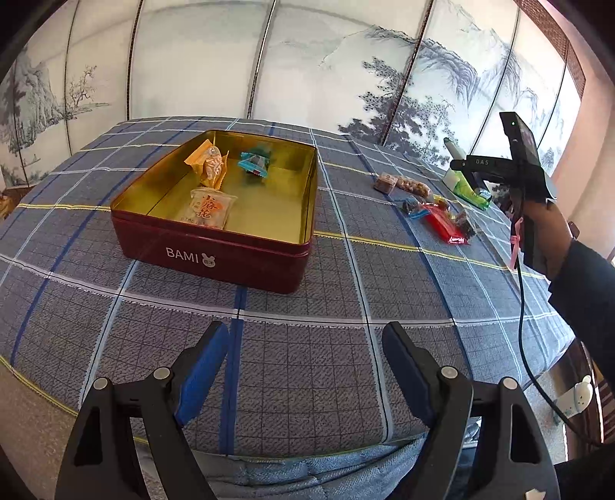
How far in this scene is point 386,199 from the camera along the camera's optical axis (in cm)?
37.1

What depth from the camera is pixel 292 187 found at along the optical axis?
1.063 feet

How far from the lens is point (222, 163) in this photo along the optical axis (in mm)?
268

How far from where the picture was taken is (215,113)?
668 mm

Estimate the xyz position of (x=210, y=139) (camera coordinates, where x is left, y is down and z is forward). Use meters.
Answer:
(0.148, -0.187, 0.310)

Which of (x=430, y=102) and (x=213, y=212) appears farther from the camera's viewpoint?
(x=430, y=102)

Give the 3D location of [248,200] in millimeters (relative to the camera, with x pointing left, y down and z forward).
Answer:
(70, -73, 277)

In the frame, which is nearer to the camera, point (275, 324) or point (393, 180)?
point (275, 324)

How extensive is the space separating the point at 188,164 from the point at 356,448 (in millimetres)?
320

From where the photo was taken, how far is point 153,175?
20.4 centimetres

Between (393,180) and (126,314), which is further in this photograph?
(393,180)

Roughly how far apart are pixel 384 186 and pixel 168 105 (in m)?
0.796

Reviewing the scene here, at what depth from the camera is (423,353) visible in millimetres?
80

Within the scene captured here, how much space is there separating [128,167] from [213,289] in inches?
11.54

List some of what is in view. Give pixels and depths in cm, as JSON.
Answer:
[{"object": "red tin", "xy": [215, 250], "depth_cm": 16.0}]

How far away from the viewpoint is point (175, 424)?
0.159ft

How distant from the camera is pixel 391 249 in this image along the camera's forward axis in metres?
0.272

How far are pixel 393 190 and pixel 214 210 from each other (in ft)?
1.072
